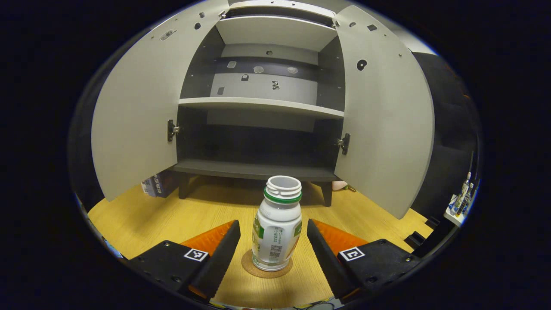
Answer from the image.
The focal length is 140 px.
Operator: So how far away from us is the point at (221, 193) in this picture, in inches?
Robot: 16.3
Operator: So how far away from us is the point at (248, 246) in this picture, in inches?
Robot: 9.0
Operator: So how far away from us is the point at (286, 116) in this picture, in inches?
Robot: 21.8
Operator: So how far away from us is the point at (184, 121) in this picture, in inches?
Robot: 12.7
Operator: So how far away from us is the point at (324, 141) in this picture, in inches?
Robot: 17.9
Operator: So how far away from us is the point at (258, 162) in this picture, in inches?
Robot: 16.6
